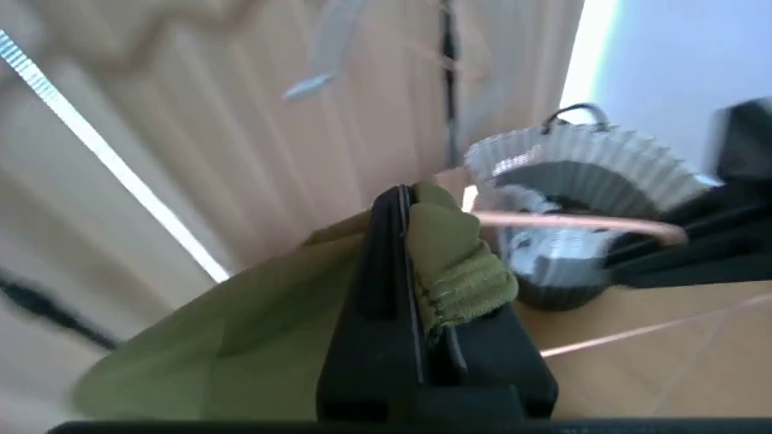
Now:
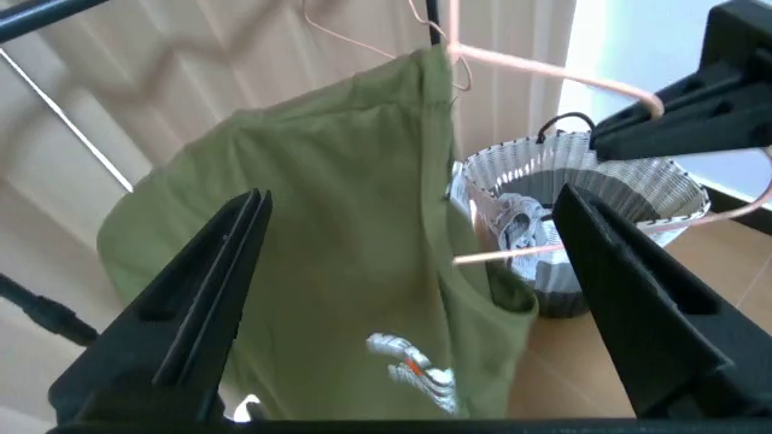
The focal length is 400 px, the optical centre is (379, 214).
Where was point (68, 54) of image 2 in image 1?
[47, 17]
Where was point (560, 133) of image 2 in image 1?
[566, 124]
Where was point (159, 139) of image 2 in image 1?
[149, 114]
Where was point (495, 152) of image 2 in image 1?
[499, 141]
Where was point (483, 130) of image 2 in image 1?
[486, 118]
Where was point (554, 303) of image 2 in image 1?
[548, 296]
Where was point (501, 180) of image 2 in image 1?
[504, 169]
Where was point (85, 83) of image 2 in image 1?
[67, 51]
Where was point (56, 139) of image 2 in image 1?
[35, 110]
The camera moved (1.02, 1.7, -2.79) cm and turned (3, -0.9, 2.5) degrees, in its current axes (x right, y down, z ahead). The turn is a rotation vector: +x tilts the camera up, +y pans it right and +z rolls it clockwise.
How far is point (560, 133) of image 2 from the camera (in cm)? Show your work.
Match in image 1: (566, 124)
Lens distortion: small
Corrected for the turn = (566, 124) rotated by (-3, 0.9, -2.5) degrees = (568, 137)
Shift in x = 568 - 560 = 8 px, too small to triangulate
Estimated depth ≈ 107.7 cm
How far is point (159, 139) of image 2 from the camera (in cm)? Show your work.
Match in image 1: (149, 114)
Lens distortion: small
Corrected for the turn = (149, 114) rotated by (-3, 0.9, -2.5) degrees = (156, 146)
Shift in y = 146 - 139 = 7 px, too small to triangulate
Estimated depth ≈ 70.2 cm
